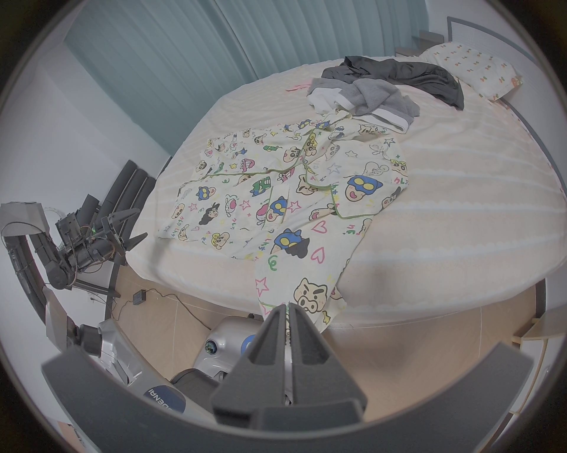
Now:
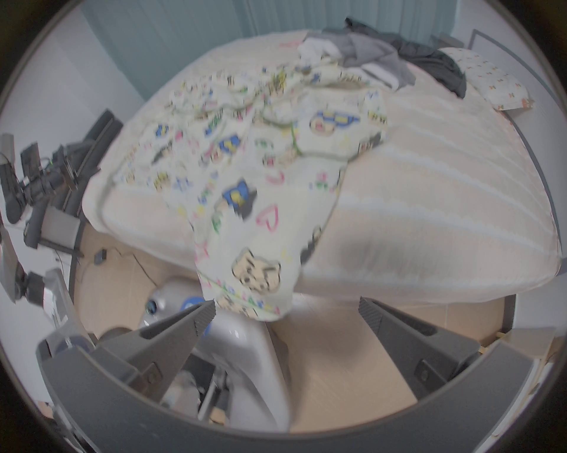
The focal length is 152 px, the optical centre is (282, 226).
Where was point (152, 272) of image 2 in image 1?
[196, 309]
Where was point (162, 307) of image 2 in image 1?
[223, 346]
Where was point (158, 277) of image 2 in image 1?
[204, 316]
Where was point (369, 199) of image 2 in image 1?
[403, 251]
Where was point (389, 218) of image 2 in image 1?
[418, 262]
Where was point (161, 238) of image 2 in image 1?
[233, 295]
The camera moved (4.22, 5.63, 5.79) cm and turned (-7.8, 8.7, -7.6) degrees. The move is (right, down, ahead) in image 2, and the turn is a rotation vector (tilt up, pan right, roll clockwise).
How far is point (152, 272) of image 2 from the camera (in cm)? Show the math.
Same point in image 1: (196, 309)
Lens distortion: too large to triangulate
Depth ≈ 64.5 cm
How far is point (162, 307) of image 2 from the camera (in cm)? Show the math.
Same point in image 1: (223, 346)
Lens distortion: too large to triangulate
Depth ≈ 31.0 cm
